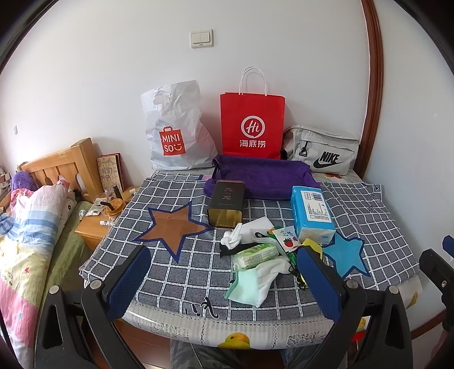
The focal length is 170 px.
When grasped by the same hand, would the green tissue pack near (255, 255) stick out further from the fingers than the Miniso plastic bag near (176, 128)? No
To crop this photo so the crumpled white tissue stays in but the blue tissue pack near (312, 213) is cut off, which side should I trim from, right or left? Right
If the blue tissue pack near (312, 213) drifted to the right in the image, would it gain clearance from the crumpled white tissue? Yes
